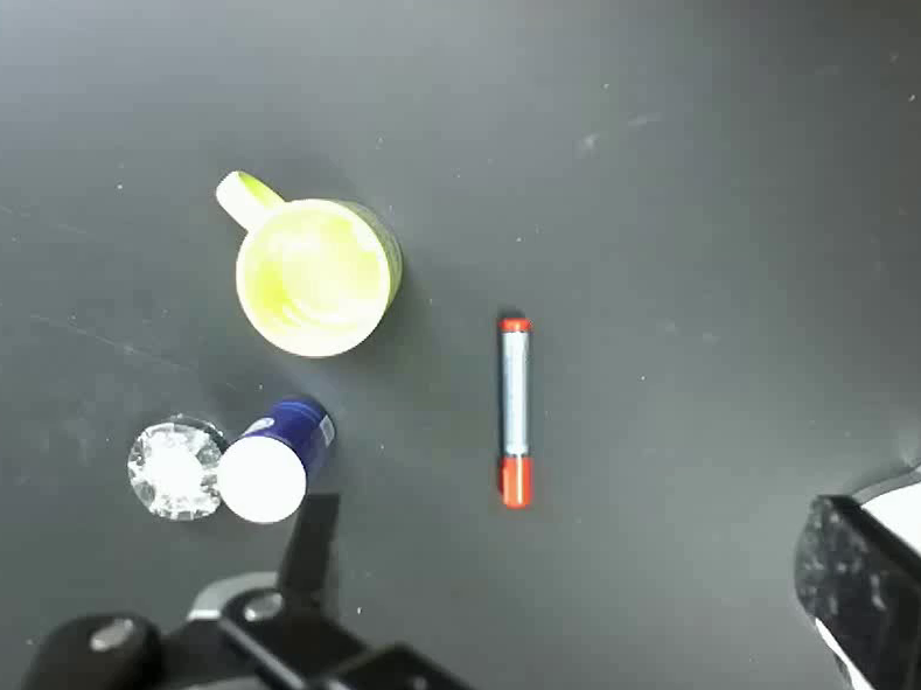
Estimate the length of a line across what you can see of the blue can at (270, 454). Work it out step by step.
Actual size ≈ 4.7 cm
Edge pixels: (240, 438), (312, 477)
Size in pixels = √((312 − 240)² + (477 − 438)²) = 82 px
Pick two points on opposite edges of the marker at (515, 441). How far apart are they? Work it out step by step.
Actual size ≈ 13.2 cm
Edge pixels: (515, 318), (515, 508)
Size in pixels = 508 − 318 = 190 px
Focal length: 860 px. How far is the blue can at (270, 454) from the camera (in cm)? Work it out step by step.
Distance = focal length × actual size / size in pixels = 860 × 4.7 / 82 = 49.3 cm
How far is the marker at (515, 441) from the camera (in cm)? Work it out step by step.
Distance = focal length × actual size / size in pixels = 860 × 13.2 / 190 = 59.7 cm
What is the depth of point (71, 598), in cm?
65.1
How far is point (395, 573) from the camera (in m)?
0.63
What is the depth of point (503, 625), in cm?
63.4
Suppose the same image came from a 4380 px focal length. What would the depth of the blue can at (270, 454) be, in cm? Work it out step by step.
Distance = focal length × actual size / size in pixels = 4380 × 4.7 / 82 = 251.0 cm
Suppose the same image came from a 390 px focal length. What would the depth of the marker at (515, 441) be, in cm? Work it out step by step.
Distance = focal length × actual size / size in pixels = 390 × 13.2 / 190 = 27.1 cm
